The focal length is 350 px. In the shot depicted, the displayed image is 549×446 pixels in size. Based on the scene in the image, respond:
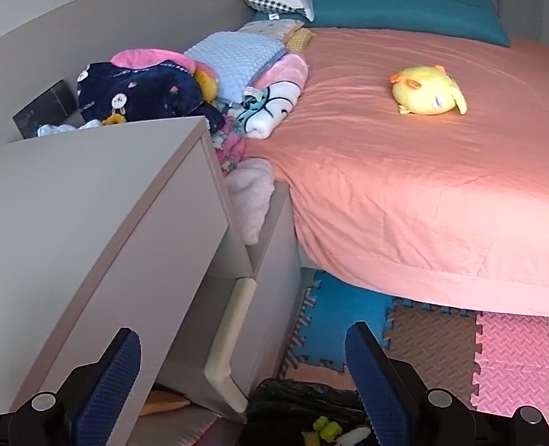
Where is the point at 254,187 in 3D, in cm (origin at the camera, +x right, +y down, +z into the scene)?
(-4.2, -7.6, 72.7)

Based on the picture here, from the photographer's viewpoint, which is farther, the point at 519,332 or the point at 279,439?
the point at 519,332

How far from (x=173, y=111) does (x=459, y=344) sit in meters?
0.942

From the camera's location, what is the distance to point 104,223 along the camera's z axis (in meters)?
0.284

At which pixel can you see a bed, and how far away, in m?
(467,181), 0.671 m

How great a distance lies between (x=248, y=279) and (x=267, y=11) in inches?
61.71

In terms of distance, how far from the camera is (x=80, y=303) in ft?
0.771

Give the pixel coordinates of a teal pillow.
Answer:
[405,10]

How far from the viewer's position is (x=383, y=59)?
1.183 metres

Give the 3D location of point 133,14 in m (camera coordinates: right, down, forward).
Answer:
(-0.412, -0.652, 0.848)

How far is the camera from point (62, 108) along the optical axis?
670 mm

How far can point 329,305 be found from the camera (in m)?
1.026

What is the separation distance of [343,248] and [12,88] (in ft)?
2.880

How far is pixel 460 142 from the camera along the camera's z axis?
746 millimetres

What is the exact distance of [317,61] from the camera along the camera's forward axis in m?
1.208

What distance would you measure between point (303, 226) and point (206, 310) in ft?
1.228

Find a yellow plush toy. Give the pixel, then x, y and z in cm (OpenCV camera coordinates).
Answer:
(430, 91), at (42.1, -35.3, 80.4)

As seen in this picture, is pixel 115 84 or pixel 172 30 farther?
pixel 172 30

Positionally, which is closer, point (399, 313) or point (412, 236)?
point (412, 236)

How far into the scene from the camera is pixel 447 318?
91.0 cm
